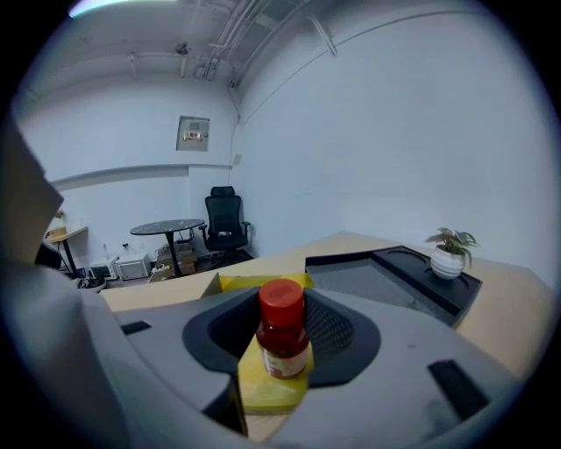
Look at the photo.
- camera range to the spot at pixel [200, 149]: 167 cm.
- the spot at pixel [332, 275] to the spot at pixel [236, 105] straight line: 279 cm.
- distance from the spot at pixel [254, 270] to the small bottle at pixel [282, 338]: 27 cm.
